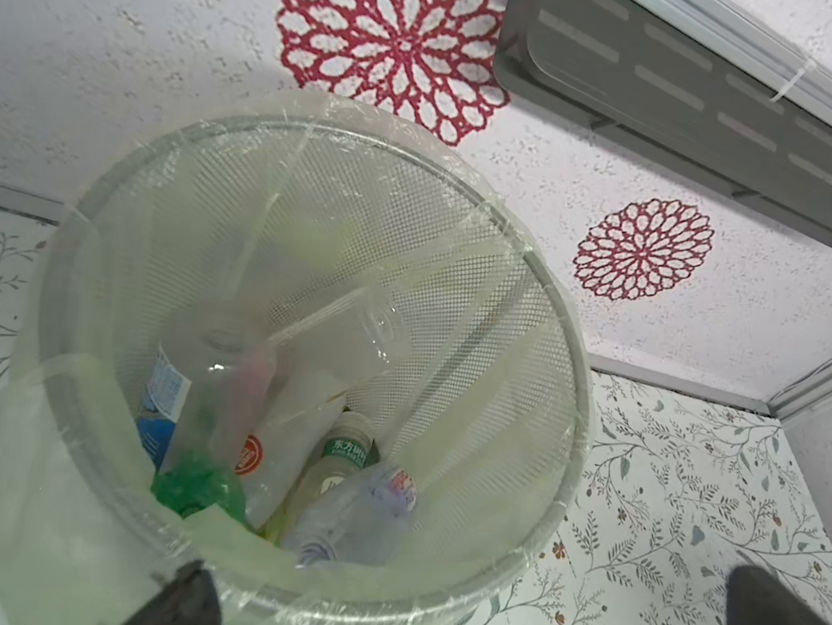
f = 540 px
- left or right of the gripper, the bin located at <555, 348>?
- right
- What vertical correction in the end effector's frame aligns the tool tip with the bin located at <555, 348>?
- down by 0.091 metres
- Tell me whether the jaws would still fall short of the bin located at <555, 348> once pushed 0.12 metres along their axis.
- yes
